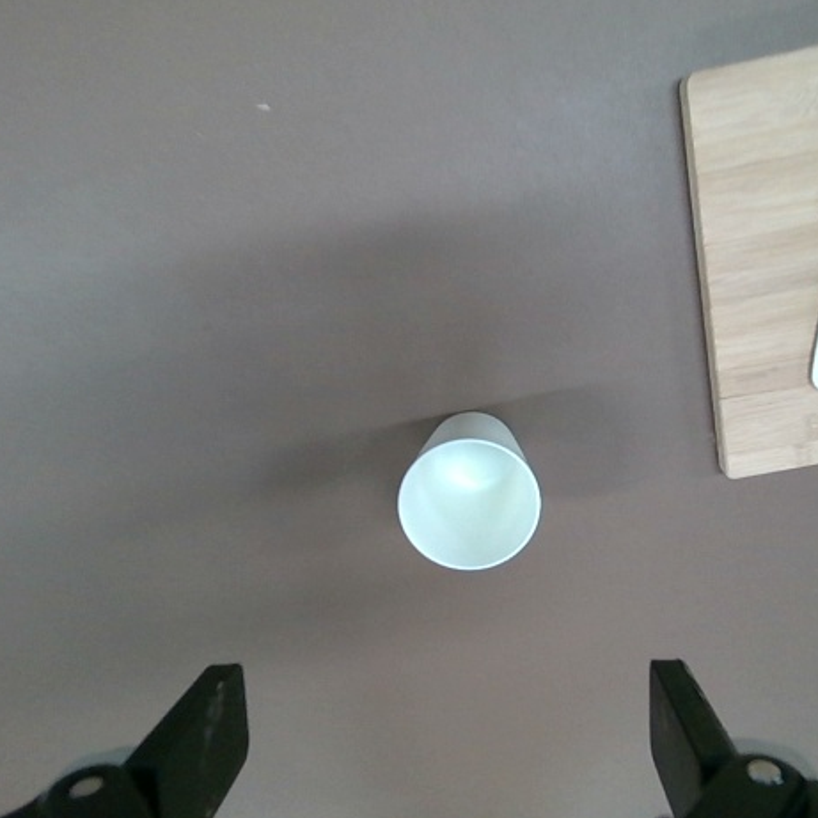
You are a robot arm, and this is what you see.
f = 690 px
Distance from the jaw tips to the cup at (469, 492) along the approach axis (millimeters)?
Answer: 282 millimetres
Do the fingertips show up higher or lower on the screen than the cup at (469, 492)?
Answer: lower
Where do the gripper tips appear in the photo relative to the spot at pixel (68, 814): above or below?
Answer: above
